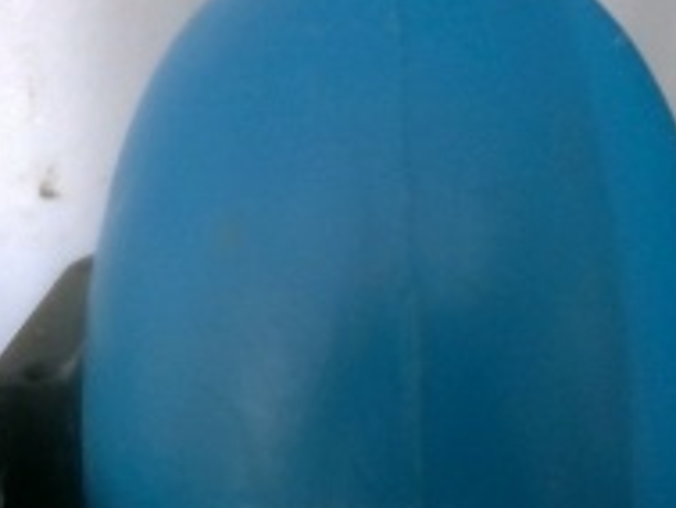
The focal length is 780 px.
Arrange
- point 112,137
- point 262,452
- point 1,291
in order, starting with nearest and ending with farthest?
point 262,452
point 112,137
point 1,291

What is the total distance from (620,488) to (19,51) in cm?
28.3

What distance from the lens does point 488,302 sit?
0.224 feet

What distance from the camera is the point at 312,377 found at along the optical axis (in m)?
0.07

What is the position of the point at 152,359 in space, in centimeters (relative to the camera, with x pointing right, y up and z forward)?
(-1.7, -1.0, 6.9)

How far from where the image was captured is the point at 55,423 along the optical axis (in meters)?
0.08

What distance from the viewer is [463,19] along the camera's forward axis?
0.254 ft

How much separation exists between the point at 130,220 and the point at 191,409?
20mm

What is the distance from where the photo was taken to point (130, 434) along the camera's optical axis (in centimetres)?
6.9

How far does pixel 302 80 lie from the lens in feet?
0.24

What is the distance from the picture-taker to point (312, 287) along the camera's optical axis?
68mm

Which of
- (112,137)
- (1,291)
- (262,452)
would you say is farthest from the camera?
(1,291)

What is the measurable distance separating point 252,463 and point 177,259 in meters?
0.02

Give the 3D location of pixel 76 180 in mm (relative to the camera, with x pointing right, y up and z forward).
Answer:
(-105, 29, 306)

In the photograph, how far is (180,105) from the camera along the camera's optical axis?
7.7 cm

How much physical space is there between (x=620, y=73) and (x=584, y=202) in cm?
1.6

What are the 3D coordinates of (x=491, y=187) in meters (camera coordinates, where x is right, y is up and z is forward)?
(0.014, 0.006, 0.071)

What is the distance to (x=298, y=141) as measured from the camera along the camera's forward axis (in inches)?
2.82

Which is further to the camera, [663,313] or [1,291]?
[1,291]

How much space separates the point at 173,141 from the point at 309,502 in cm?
3.6

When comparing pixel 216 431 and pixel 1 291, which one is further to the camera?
pixel 1 291

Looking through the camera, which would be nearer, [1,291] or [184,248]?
[184,248]

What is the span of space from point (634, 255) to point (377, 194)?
24 mm
